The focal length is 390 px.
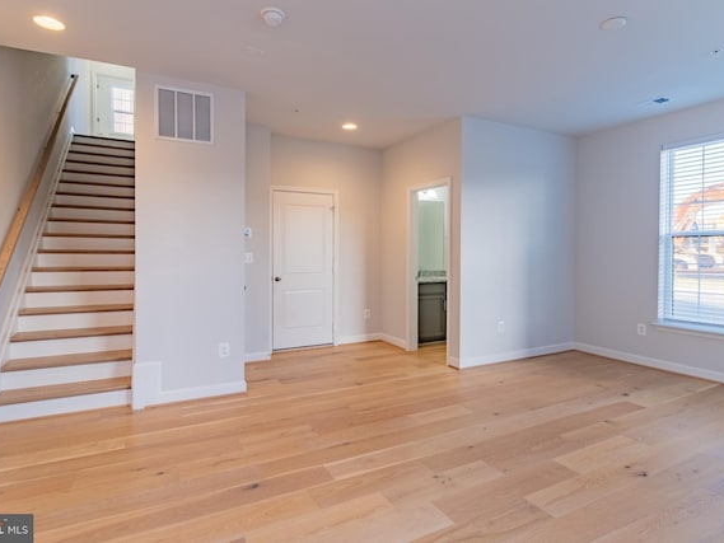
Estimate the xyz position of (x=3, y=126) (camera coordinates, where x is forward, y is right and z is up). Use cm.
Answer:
(305, -284, 115)

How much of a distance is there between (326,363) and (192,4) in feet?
11.3

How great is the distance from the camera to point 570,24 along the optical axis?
8.22 feet

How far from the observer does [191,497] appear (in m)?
1.97

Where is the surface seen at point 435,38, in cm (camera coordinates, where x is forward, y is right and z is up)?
(264, 49, 155)

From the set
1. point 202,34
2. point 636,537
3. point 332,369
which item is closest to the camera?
point 636,537

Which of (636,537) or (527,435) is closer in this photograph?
(636,537)

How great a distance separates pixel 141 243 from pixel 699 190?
5.24 m

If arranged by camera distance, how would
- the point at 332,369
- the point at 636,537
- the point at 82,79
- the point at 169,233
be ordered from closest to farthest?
the point at 636,537 < the point at 169,233 < the point at 332,369 < the point at 82,79

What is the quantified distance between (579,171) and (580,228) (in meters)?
0.73

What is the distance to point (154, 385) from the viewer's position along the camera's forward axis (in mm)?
3147

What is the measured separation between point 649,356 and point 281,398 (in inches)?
157

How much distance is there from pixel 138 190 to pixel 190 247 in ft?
1.93

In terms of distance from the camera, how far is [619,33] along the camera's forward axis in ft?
8.57

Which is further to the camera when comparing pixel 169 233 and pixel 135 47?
pixel 169 233

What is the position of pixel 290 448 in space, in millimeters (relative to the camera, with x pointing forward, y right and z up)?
(2495, -453, -1123)

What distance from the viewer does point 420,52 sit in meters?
2.84

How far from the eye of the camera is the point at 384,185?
18.0 feet

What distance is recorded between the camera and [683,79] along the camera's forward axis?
131 inches

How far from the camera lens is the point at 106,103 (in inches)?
271

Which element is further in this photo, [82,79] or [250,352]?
[82,79]

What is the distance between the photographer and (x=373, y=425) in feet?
9.34

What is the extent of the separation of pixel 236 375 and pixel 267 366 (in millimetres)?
830
